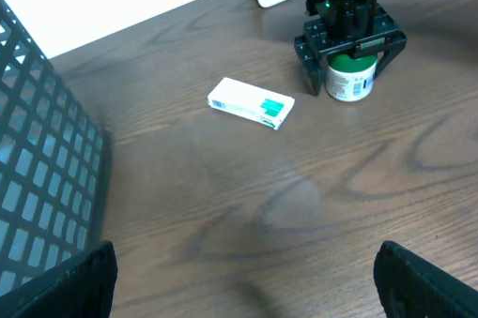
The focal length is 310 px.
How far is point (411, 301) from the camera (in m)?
0.08
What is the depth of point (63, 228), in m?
0.33
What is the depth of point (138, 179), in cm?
45.0
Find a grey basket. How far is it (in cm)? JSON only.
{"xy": [26, 171], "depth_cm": 28.9}
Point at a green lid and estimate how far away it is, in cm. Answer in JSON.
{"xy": [341, 63], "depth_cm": 39.9}
